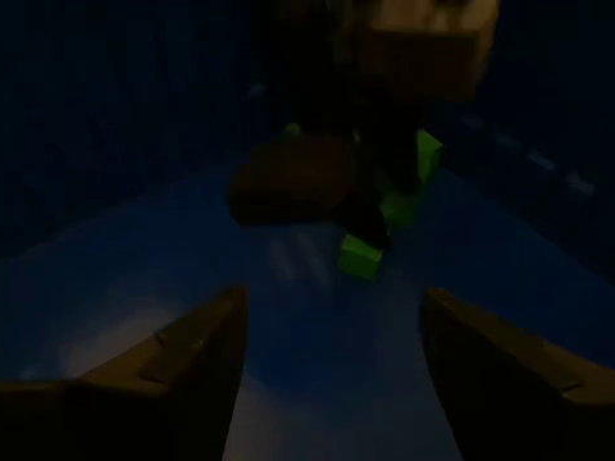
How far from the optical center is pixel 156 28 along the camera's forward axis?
286 mm

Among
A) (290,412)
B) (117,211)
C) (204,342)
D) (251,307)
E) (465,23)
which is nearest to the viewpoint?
(204,342)

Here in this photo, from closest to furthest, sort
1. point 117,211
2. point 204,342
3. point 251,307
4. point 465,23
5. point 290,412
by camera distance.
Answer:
point 204,342, point 465,23, point 290,412, point 251,307, point 117,211

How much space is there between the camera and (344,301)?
0.310 m

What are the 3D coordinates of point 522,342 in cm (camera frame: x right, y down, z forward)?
(3.8, 2.0, 7.4)

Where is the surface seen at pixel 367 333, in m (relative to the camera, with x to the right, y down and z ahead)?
(0.042, 0.073, 0.294)

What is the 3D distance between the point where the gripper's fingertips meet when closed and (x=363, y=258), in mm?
196

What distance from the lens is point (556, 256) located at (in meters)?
0.337

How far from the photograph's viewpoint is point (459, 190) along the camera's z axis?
384 millimetres

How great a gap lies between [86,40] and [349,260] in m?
0.232

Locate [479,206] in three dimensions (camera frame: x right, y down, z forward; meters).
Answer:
(0.151, -0.021, 0.370)

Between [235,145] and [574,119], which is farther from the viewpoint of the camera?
[235,145]

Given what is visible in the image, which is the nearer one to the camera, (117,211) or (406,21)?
(406,21)

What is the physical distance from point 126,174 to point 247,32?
0.154 m

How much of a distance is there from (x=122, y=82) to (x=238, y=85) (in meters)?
0.101

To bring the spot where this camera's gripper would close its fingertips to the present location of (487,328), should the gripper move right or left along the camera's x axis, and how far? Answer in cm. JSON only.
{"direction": "right", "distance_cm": 2.8}

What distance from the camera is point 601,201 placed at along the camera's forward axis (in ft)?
0.984

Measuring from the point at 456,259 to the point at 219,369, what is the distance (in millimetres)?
290

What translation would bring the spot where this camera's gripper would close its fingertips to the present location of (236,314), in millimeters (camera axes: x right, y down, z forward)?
(-22, -1, -19)

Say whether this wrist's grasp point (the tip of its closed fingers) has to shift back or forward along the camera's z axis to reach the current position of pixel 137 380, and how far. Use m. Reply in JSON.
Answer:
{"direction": "back", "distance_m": 0.051}

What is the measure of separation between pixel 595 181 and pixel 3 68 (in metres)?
0.394

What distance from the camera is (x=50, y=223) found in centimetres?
32.6

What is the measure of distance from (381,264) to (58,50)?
0.881ft

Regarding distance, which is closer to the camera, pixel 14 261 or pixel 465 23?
pixel 465 23

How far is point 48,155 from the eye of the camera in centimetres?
29.1

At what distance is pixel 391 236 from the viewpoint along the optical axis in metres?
0.350

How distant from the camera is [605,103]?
0.269 metres
